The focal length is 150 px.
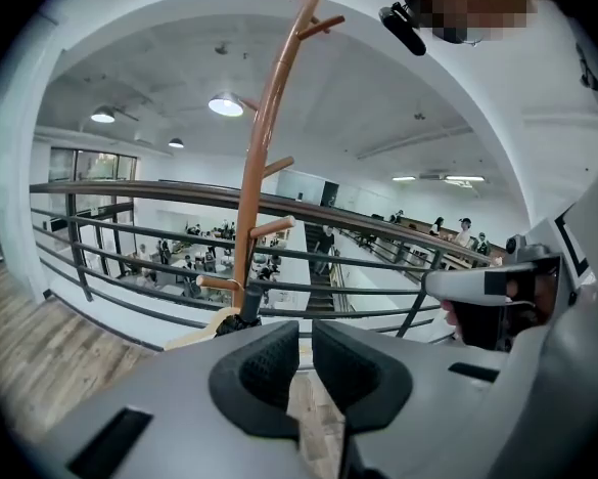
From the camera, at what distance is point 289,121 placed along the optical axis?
437.4 cm

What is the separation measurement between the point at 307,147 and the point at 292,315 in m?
6.017

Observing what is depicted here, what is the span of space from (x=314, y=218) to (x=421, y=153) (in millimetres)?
5206

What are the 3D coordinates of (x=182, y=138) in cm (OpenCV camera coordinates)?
(-421.2, -362.1, 423.0)

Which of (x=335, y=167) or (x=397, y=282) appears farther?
(x=335, y=167)

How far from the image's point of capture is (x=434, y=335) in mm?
1175

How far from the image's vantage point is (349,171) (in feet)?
19.598

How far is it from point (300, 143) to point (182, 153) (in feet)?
15.373

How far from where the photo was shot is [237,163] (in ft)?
18.150

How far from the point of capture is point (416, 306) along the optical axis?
1.011 metres

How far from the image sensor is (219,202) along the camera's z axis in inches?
26.22

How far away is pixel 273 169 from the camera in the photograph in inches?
11.63

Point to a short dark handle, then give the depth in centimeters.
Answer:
(249, 297), 27.8 centimeters

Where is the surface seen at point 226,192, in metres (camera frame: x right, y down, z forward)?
(-0.336, -0.215, 0.664)

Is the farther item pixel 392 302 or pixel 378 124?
pixel 378 124

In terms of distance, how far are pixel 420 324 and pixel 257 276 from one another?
548.4cm

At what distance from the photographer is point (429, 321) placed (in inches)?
47.12

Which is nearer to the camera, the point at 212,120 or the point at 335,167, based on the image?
the point at 212,120
